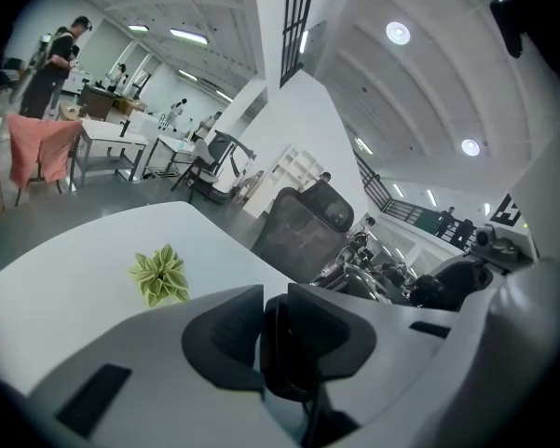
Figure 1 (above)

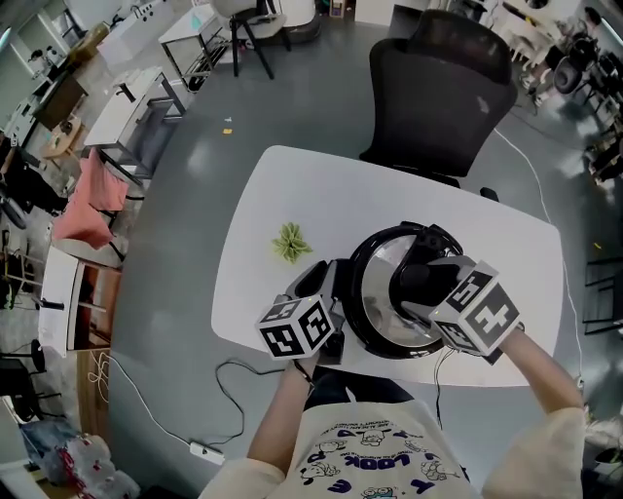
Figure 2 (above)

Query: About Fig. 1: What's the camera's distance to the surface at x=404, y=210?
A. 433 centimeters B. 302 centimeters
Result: A
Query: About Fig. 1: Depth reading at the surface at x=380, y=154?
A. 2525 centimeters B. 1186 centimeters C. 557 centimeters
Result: C
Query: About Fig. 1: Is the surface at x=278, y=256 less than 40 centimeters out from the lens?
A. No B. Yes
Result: A
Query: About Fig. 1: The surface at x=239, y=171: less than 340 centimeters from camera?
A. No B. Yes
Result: B
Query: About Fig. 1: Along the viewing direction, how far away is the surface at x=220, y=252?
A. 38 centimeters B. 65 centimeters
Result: A
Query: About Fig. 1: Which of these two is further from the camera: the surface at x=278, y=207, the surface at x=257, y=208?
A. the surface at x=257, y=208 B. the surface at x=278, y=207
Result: A
